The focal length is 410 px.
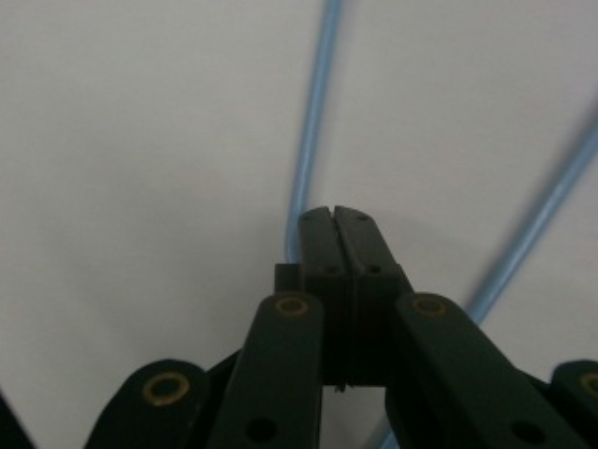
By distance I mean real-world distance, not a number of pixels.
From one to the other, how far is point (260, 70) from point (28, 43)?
0.09m

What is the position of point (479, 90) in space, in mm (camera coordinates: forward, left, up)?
(122, -54, 40)

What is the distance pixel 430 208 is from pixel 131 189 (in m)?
0.10

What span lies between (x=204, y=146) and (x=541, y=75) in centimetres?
10.6

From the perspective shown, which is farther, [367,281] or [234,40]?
[234,40]

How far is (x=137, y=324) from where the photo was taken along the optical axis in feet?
0.45

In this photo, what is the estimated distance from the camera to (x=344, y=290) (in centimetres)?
7.6

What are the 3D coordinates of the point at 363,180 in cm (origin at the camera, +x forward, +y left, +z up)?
(13.1, -2.1, 1.4)

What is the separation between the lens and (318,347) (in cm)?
6.2

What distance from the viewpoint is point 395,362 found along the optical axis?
74 millimetres

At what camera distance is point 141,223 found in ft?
0.46

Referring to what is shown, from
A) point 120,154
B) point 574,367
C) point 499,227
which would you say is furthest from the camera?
point 120,154

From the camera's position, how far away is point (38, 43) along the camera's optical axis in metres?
0.15

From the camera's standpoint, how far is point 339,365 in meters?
0.08

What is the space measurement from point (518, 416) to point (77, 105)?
0.16 m

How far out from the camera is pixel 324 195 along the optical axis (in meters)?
0.13

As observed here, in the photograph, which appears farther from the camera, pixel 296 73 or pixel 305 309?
pixel 296 73

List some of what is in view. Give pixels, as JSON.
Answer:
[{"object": "hanger wire", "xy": [311, 141]}]
